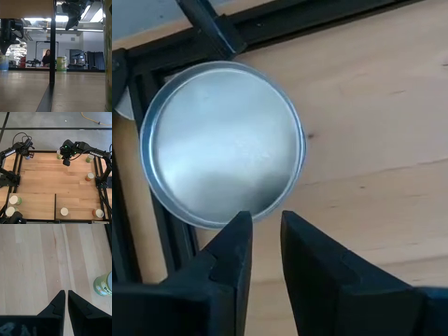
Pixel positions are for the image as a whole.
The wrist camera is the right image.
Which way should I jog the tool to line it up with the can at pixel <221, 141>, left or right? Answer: Pretty sure it's left.
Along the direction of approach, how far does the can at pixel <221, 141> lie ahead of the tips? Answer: 1.0 in in the pointing direction.
